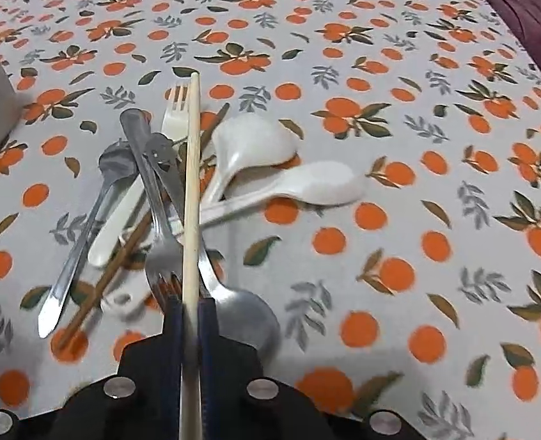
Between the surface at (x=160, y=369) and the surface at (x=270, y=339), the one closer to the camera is the surface at (x=160, y=369).
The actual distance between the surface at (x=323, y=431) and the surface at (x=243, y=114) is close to 220 millimeters.
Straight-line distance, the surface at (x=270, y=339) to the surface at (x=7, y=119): 267 millimeters.
